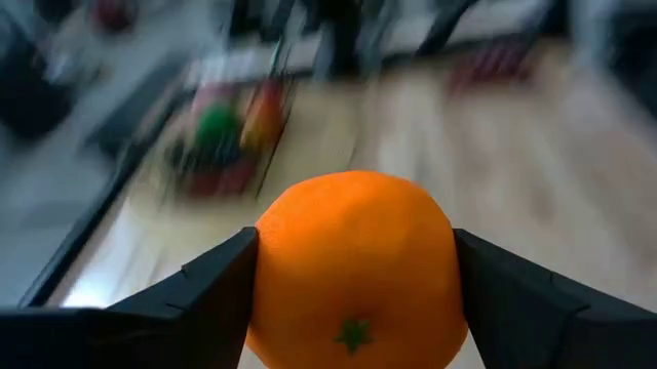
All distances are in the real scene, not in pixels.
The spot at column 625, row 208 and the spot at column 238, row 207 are 42.5cm apart.
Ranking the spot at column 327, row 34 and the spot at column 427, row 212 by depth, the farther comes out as the spot at column 327, row 34.
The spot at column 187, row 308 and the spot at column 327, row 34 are 59.7cm apart.
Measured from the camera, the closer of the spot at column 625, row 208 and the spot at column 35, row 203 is the spot at column 625, row 208.
